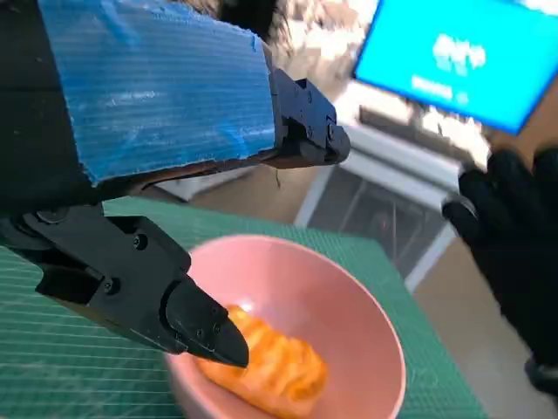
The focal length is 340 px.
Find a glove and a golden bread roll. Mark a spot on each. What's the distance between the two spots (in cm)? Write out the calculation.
Glove: at (502, 214), depth ≈ 23.7 cm
Golden bread roll: at (282, 381), depth ≈ 26.0 cm
Offset in the image plane ≈ 20.1 cm
Depth offset = 26.0 − 23.7 = 2.3 cm
Straight-line distance = √(offset in the image plane² + depth offset²) = √(20.1² + 2.3²) = 20.2 cm
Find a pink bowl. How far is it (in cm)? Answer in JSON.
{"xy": [275, 278], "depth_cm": 36.8}
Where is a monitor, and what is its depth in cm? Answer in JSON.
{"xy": [477, 58], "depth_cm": 112.9}
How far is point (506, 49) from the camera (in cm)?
109.9
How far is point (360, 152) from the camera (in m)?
1.144
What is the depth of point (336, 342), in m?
0.344
